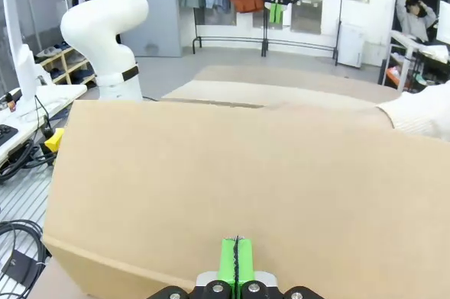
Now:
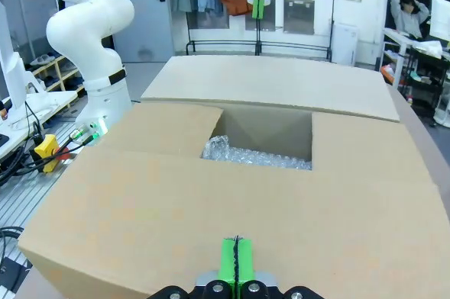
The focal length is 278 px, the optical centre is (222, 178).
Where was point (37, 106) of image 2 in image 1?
[46, 99]
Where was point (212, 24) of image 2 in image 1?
[219, 21]
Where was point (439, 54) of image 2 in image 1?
[445, 59]
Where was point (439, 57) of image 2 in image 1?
[445, 62]
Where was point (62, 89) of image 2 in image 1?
[68, 82]
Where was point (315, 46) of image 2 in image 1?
[321, 46]
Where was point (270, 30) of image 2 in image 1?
[277, 29]
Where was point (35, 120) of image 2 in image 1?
[45, 113]
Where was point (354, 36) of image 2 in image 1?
[361, 38]
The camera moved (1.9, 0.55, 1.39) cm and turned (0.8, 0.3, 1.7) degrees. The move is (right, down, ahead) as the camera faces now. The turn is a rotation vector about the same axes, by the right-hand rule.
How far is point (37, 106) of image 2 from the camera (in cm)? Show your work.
Match in image 1: (46, 99)
Lens distortion: too large to triangulate
Depth by eye ~ 86.4 cm
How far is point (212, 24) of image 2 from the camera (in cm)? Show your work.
Match in image 1: (219, 21)
Lens distortion: too large to triangulate
Depth by eye ~ 356.6 cm
